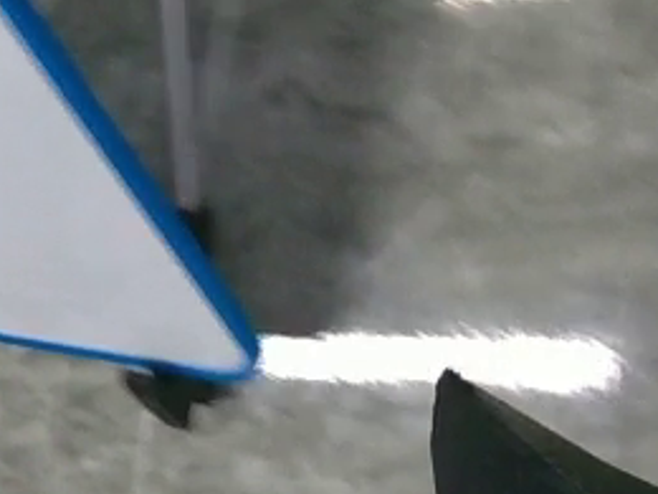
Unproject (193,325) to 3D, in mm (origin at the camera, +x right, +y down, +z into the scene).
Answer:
(-40, 23, 287)

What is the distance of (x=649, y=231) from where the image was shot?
269mm

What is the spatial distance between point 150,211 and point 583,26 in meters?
0.120

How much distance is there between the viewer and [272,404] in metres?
0.335

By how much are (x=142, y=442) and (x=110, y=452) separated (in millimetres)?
19

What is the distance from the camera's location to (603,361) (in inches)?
11.05

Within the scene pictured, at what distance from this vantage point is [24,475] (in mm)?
400

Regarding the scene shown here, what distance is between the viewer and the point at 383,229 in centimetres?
30.3

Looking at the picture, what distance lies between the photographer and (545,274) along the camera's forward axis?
28.3 centimetres

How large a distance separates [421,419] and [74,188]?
13.0 centimetres

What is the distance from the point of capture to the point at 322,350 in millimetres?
321

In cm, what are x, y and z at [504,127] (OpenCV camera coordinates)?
(4.7, -3.2, 28.0)

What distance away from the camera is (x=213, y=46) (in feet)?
1.041

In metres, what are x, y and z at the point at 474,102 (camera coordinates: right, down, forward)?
(0.039, -0.039, 0.283)

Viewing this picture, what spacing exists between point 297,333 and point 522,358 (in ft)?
0.238

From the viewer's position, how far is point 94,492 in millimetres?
383

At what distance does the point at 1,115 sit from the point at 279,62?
102mm
